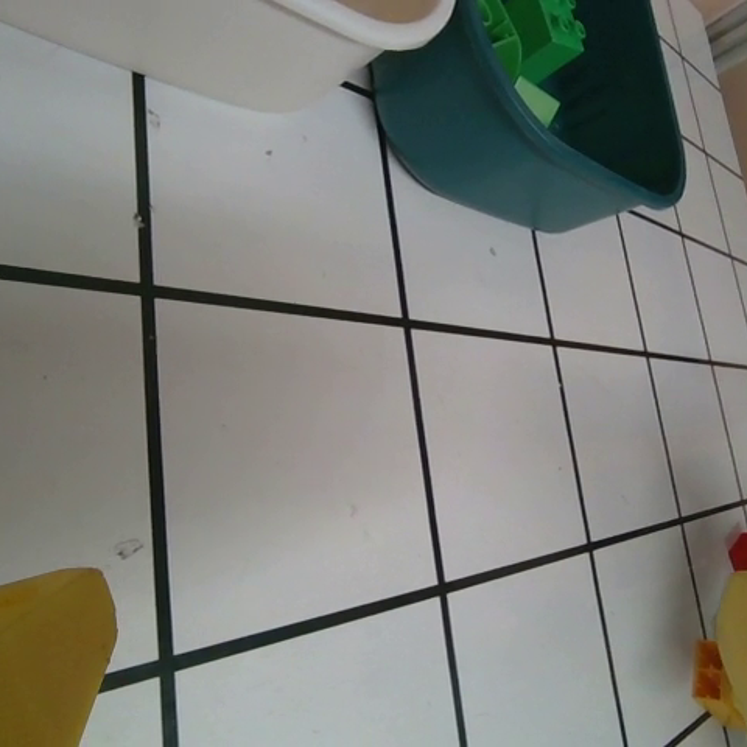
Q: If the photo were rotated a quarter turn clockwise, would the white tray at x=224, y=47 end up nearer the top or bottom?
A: Top.
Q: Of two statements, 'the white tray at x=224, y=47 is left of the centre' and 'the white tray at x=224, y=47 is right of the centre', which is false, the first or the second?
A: The second.
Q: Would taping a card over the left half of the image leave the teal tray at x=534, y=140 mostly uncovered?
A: Yes.
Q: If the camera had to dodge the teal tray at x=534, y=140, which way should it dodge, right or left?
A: Left.
